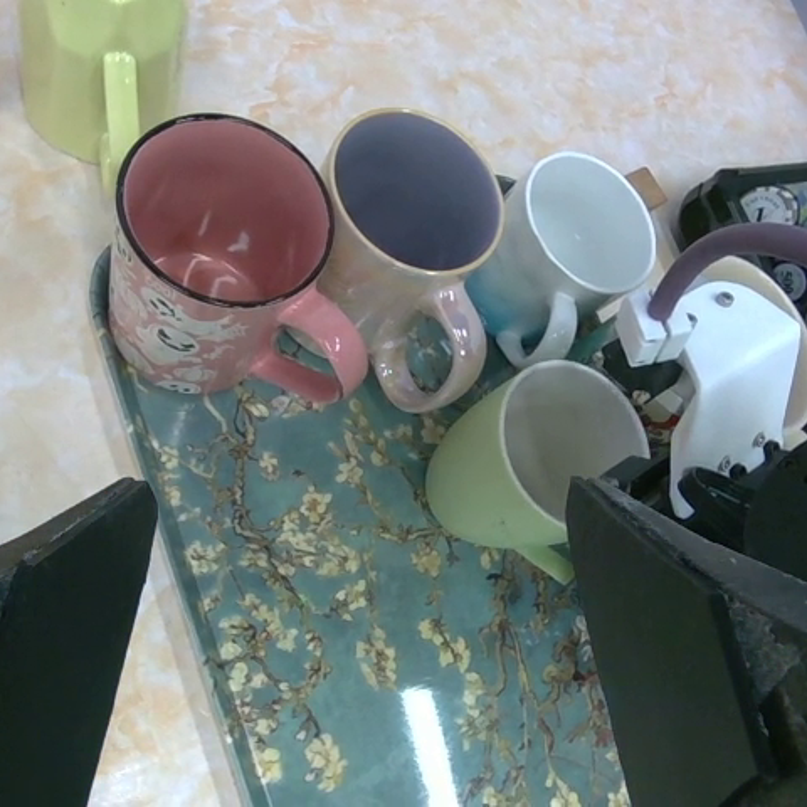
In which direction and by how much should the end effector translate sideways to align with the white mug at (532, 306) in m?
Just about 0.097 m to the right.
Where along the depth axis is the cream mug at (412, 189), counting from the camera in m?
Close to 0.370 m.
Left or right of the claw is the pink mug at (219, 194)?
My answer: left.
What's the approach-axis offset to the light green mug at (552, 429) from the fingertips in m?
0.152 m.
